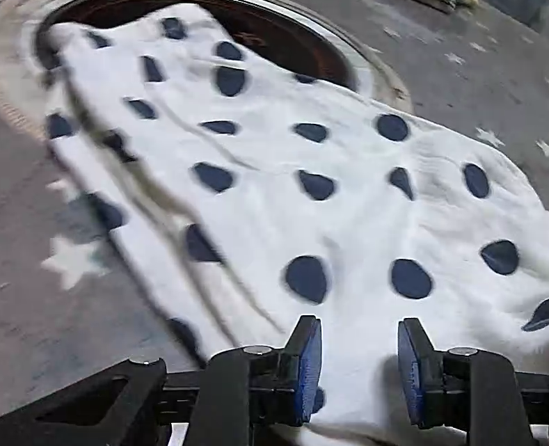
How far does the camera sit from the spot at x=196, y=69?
285mm.

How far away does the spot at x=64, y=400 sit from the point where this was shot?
81mm.

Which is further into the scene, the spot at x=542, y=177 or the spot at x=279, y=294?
The spot at x=542, y=177.

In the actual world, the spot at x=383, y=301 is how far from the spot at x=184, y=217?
79mm.

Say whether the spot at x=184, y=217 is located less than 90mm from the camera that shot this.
No.

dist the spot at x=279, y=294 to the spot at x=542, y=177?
230mm.

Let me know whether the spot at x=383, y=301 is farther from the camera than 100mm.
Yes.

